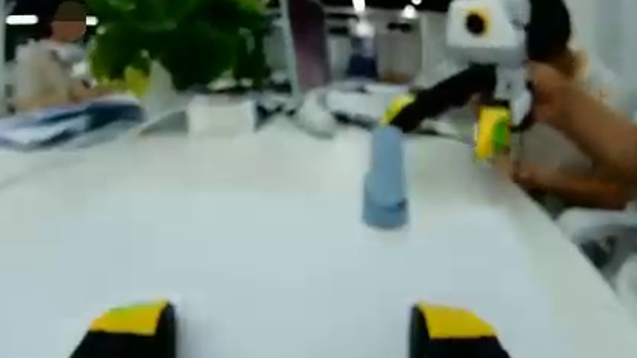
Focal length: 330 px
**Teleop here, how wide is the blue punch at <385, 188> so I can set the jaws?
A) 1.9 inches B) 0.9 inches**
B)

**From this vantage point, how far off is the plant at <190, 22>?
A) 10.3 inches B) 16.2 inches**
B)

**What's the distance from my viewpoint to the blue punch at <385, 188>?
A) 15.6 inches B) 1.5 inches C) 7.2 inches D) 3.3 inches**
C)

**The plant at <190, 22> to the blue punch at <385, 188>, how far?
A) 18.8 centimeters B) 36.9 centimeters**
B)

